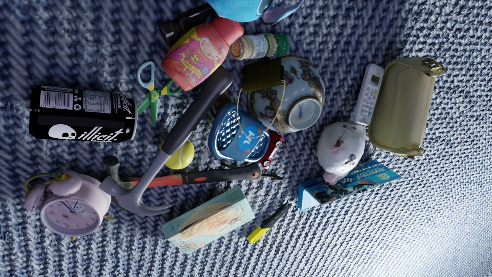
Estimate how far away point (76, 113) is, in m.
0.512
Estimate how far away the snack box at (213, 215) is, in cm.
82.8
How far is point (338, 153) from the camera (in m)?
0.790
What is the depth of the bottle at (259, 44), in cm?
60.5
